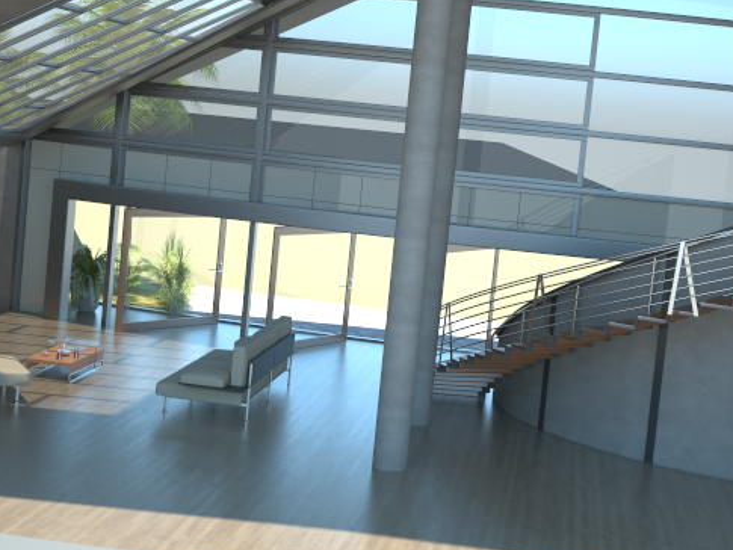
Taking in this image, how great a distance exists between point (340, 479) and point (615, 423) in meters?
3.95

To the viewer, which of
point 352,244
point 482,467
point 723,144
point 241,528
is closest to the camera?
point 241,528

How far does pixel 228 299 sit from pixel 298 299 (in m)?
4.76

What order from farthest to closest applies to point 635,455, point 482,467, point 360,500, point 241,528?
point 635,455 → point 482,467 → point 360,500 → point 241,528

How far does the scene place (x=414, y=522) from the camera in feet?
42.0

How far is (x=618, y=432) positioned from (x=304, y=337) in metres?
6.82

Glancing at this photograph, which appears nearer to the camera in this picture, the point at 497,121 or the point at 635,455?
the point at 635,455

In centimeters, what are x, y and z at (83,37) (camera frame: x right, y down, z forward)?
(-350, -295, 1671)

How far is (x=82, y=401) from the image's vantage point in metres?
16.5

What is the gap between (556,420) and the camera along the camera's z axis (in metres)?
16.9

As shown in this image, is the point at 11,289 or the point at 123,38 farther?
the point at 11,289

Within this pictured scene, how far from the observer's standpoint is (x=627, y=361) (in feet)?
52.7

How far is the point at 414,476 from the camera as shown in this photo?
47.3 feet

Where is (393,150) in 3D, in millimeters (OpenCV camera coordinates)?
(420, -1919, 20578)

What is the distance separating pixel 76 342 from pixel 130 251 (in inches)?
129

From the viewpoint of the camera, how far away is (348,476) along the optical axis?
14.2 meters

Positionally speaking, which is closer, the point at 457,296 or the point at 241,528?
the point at 241,528

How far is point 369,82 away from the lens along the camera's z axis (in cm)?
2054

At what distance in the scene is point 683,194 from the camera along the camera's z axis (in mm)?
20235

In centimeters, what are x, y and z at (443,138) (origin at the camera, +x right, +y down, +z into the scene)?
(95, -168, 1642)

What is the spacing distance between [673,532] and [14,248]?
43.3ft

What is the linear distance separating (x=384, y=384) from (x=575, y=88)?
295 inches

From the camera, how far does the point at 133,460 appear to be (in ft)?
46.3
